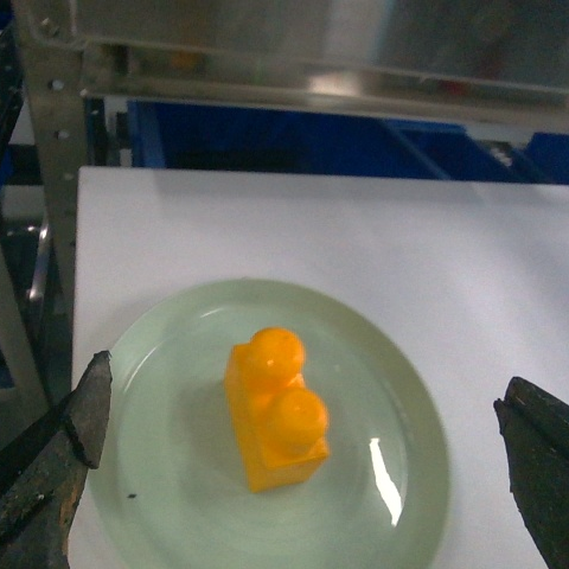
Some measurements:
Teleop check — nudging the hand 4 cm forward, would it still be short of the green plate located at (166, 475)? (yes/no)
Yes

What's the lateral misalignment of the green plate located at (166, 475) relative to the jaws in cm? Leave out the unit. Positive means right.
-5

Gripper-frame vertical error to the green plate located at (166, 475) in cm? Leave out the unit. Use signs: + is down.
12

